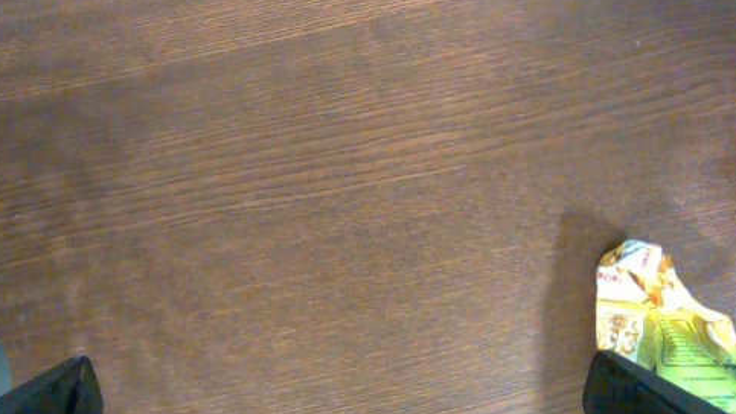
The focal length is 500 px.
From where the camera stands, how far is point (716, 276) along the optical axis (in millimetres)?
286

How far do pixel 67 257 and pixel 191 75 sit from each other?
13.9 centimetres

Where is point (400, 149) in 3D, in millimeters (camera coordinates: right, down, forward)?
(19, -35, 303)

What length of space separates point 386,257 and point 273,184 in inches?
3.23

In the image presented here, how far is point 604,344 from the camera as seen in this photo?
0.897 ft

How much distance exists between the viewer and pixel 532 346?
0.284 meters

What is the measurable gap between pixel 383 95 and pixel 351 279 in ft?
0.377

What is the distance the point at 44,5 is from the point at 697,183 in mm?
432

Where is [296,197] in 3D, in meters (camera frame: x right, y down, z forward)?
(-0.044, -0.006, 0.301)

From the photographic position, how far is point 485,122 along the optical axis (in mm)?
303

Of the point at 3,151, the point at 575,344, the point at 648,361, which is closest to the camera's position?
the point at 648,361

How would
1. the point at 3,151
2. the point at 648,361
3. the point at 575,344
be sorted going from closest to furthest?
the point at 648,361 < the point at 575,344 < the point at 3,151

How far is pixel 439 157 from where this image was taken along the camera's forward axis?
301 millimetres

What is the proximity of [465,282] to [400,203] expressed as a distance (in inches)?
2.36

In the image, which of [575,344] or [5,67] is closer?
[575,344]

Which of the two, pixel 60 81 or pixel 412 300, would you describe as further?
pixel 60 81

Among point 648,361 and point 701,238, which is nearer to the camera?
point 648,361

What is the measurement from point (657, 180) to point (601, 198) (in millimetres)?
35

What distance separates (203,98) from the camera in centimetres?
31.2

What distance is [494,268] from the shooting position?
291 millimetres

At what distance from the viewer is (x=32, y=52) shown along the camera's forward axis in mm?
321

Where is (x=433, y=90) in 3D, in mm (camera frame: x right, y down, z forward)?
(40, -72, 307)

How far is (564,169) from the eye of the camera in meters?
0.298
